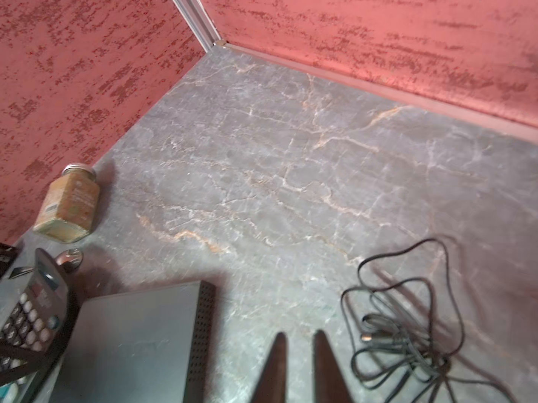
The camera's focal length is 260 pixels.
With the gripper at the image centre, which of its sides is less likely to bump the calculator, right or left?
right
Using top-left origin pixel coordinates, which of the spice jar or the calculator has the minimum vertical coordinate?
the spice jar
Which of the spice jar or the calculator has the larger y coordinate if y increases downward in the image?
the calculator
